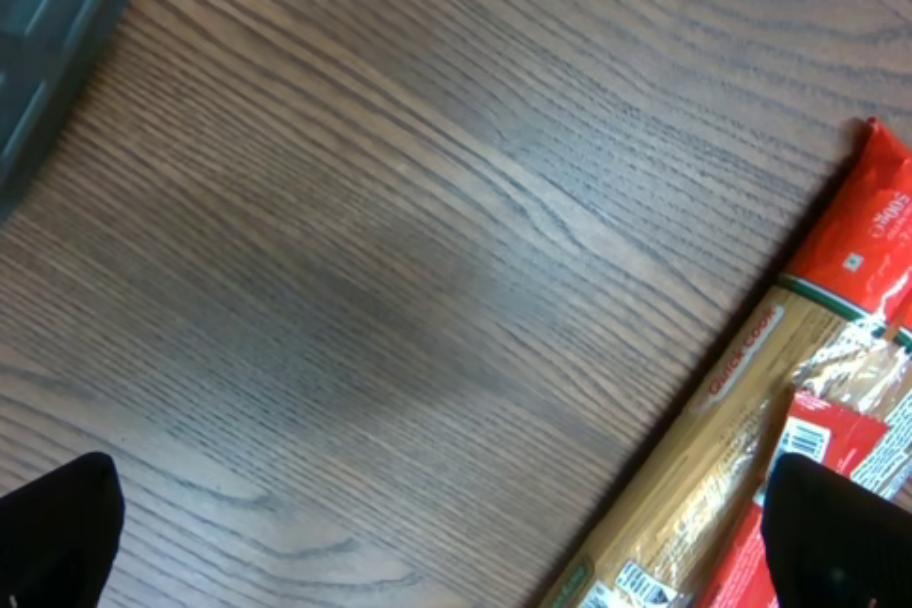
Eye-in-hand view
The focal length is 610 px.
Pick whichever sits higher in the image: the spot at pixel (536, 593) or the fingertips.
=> The fingertips.
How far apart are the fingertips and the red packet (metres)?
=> 0.177 metres.
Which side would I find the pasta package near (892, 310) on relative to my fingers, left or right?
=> Right.
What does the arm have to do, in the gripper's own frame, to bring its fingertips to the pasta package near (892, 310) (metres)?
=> 0.159 metres to the right, 0.031 metres down, 0.111 metres forward.
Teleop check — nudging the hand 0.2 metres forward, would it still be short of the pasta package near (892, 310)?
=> No.
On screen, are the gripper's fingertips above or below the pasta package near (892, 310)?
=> Below.
